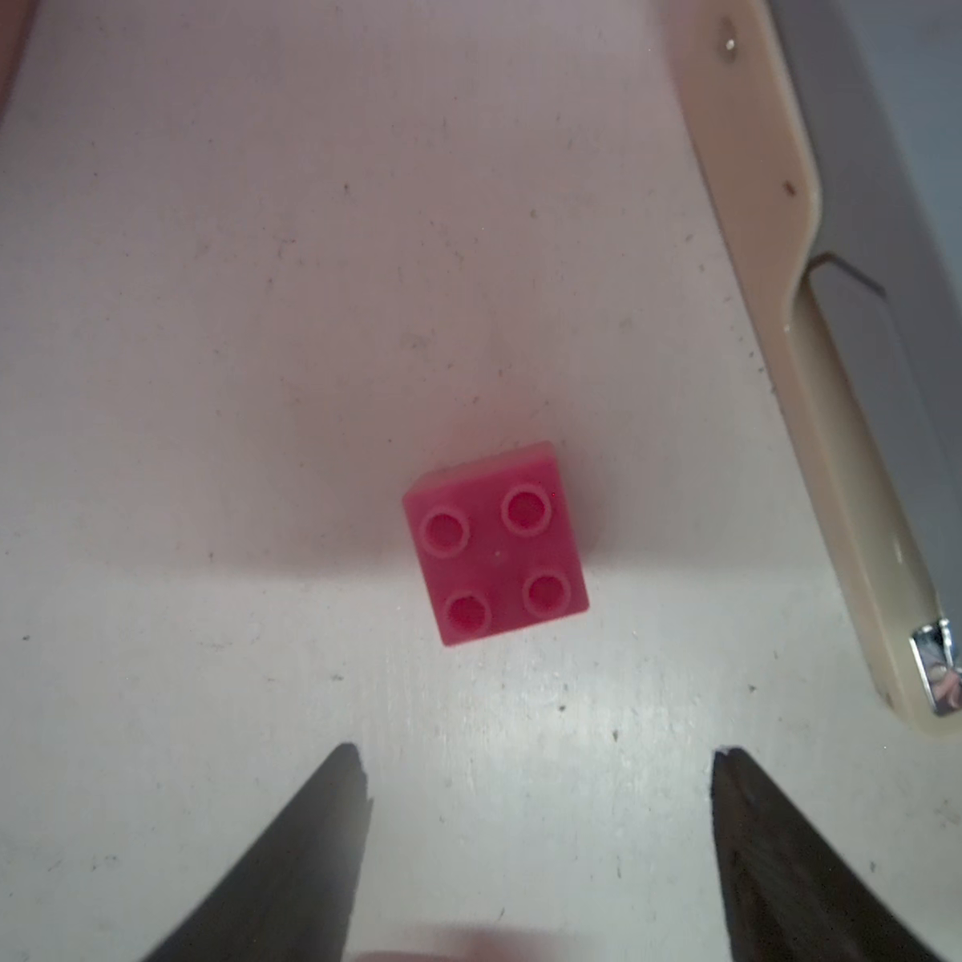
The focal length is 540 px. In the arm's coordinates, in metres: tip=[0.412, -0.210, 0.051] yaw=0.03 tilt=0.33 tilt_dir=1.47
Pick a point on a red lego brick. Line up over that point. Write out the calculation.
Red lego brick: pixel (489, 519)
Going straight down, the gripper lands at: (523, 667)
Offset right in the image ~ -0.008 m
Offset up in the image ~ 0.039 m
Image right, in the arm's axes = (cos(yaw), sin(yaw)) = (cos(0.03), sin(0.03)) = (1.000, 0.030)
Image up, in the arm's axes = (-sin(yaw), cos(yaw)) = (-0.030, 1.000)
Move = offset right * image right + offset up * image up = -0.008 * (1.000, 0.030) + 0.039 * (-0.030, 1.000) = (-0.009, 0.039) m
Goal = tip + move = (0.412, -0.210) + (-0.009, 0.039) = (0.403, -0.171) m
Distance to move = sqrt((-0.009)**2 + 0.039**2) = 0.040 m
Lined up before moving (within 0.02 m)? 0.040 >= 0.02, so no
